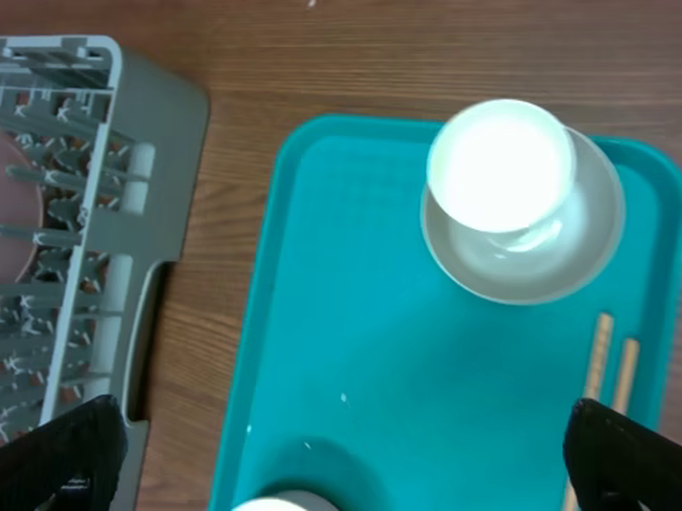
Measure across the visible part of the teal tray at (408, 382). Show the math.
Physical span ≈ 30.9 cm
Edge pixels: (247, 309), (671, 346)
Span in the image = √((671 - 247)² + (346 - 309)²) = 426 px
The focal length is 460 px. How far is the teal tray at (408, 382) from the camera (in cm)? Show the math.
Distance from the camera = focal length × physical span / span in the image = 460 × 30.9 / 426 = 33.4 cm
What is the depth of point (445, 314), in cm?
34.8
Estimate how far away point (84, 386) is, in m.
0.38
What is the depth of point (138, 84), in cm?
37.1
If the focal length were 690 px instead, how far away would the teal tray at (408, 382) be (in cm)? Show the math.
Distance from the camera = focal length × physical span / span in the image = 690 × 30.9 / 426 = 50.0 cm
